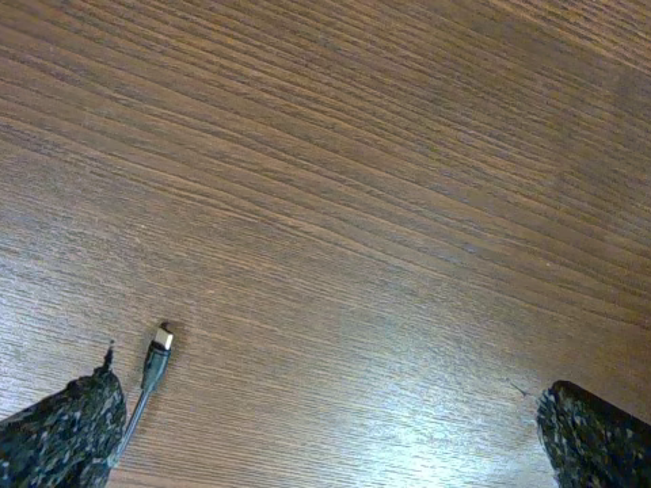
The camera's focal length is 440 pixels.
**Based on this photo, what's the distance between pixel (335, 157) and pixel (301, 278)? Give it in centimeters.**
Best guess: 5.3cm.

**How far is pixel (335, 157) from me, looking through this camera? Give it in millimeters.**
172mm, roughly.

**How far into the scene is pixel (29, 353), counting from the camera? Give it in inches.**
Somewhere near 7.6in.

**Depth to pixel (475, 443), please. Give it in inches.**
8.9in, roughly.

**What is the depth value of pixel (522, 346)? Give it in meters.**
Its depth is about 0.207m.

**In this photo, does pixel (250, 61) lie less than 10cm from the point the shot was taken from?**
no

